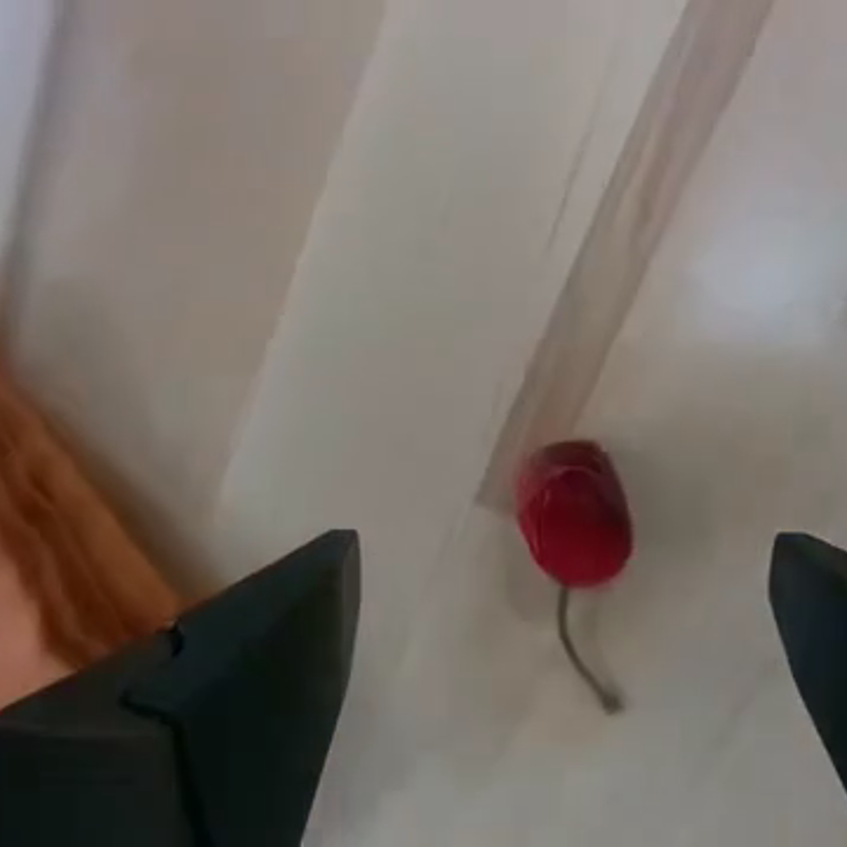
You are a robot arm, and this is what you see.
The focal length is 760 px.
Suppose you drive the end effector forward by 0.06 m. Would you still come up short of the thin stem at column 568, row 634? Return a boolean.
false
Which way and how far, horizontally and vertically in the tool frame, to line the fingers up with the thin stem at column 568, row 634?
right by 0.003 m, then down by 0.030 m
